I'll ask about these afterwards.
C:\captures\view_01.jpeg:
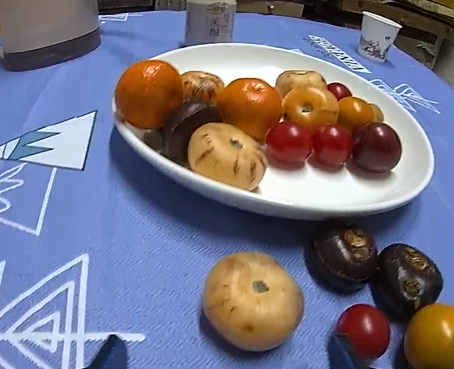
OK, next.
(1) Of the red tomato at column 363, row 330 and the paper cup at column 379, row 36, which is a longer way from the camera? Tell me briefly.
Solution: It would be the paper cup.
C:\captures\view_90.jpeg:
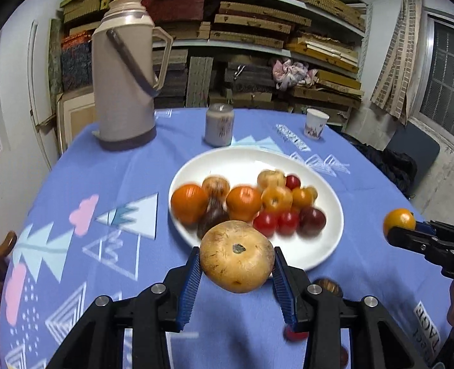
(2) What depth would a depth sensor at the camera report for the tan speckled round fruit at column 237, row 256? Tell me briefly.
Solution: The depth is 4 inches.
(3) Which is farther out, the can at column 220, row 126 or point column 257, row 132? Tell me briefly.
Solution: Looks like point column 257, row 132.
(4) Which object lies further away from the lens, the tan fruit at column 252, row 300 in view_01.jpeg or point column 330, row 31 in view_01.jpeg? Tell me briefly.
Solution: Point column 330, row 31 in view_01.jpeg is further.
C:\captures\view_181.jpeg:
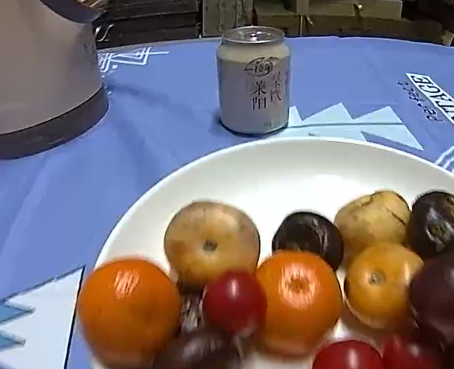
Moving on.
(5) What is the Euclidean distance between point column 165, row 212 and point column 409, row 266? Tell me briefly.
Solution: Around 6 inches.
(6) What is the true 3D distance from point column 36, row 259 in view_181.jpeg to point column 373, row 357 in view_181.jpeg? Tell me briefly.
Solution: Roughly 9 inches in a straight line.
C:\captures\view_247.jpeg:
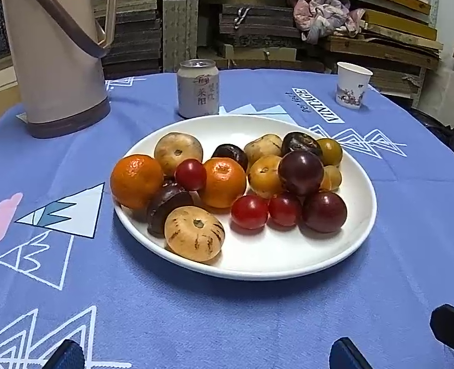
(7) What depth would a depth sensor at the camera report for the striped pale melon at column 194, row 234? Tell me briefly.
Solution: Depth: 9 inches.
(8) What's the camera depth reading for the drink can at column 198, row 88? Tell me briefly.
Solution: 18 inches or so.
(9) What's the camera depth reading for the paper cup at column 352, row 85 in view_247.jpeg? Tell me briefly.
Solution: I'd estimate 22 inches.
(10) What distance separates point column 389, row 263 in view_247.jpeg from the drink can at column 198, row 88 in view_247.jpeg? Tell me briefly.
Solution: They're about 14 inches apart.
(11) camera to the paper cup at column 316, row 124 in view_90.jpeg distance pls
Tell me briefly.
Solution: The camera is 21 inches from the paper cup at column 316, row 124 in view_90.jpeg.
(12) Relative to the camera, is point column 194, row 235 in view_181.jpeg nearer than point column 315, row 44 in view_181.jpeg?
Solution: Yep.
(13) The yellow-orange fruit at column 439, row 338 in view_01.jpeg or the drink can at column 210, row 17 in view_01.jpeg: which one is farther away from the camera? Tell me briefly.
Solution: The drink can is farther.
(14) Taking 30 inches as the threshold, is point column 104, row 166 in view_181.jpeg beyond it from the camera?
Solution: Nope.
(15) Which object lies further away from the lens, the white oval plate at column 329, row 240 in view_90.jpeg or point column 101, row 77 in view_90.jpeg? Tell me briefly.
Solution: I'd go with point column 101, row 77 in view_90.jpeg.
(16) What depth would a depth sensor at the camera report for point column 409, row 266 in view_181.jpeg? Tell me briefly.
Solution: 8 inches, roughly.
